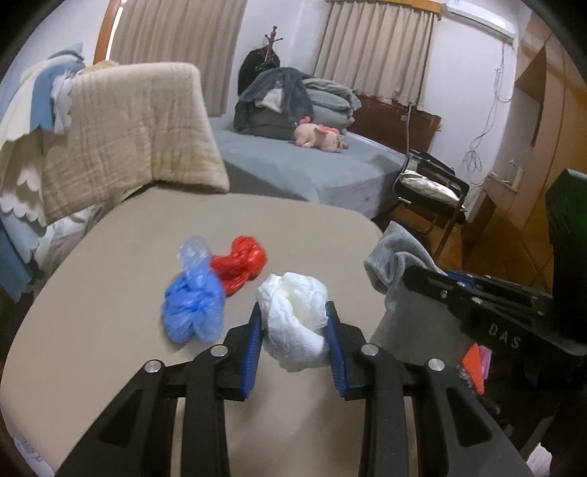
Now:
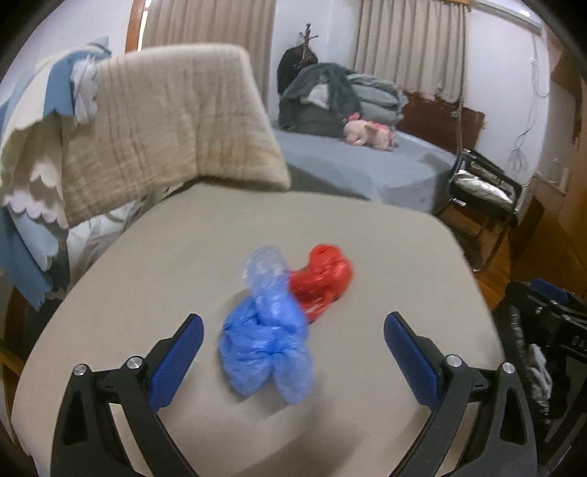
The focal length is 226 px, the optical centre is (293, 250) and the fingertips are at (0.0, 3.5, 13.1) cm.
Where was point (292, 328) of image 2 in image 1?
[211, 293]
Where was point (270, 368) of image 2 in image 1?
[192, 319]
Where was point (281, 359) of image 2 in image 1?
[200, 313]
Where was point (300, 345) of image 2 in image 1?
[216, 306]
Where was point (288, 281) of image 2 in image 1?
[210, 261]
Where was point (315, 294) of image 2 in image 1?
[234, 273]
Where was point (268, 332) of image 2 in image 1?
[194, 295]
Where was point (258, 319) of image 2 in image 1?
[188, 287]
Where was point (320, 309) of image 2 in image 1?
[237, 285]
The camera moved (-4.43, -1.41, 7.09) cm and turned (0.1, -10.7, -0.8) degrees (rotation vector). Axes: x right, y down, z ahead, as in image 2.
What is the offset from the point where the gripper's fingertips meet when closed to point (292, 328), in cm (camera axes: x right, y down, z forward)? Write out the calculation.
In image 1: (211, 293)
Lens distortion: small
Corrected for the turn = (211, 293) rotated by (-0.1, 10.7, 0.8) degrees = (256, 291)
Disparity in y = 291 - 328 = -37 px
Pixels from centre = 291 - 250 = 41 px
Depth = (focal length * move down - pixels from centre * move ahead) / disparity = (226 * (-1.41) - 41 * 7.09) / (-37) = (-318.66 - 290.69) / (-37) = -609.35 / (-37) = 16.5 cm
Right of the camera ≈ -0.1 cm
Down from the camera ≈ 5.9 cm
Offset = (right, down, depth) - fingertips = (-0.1, 5.9, 16.5) - (0.0, 3.5, 13.1) = (-0.1, 2.4, 3.4) cm
Between the fingers? no
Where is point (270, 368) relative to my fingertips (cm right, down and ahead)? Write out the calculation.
In image 1: (192, 319)
Lens distortion: significant, but it mostly cancels in the depth
Corrected for the turn = (192, 319) rotated by (-0.1, 10.7, 0.8) degrees = (238, 314)
Disparity in y = 314 - 368 = -54 px
Pixels from centre = 314 - 250 = 64 px
Depth = (focal length * move down - pixels from centre * move ahead) / disparity = (226 * (-1.41) - 64 * 7.09) / (-54) = (-318.66 - 453.76) / (-54) = -772.42 / (-54) = 14.3 cm
Right of the camera ≈ -1.6 cm
Down from the camera ≈ 8.3 cm
Offset = (right, down, depth) - fingertips = (-1.6, 8.3, 14.3) - (0.0, 3.5, 13.1) = (-1.6, 4.8, 1.2) cm
Between the fingers? no
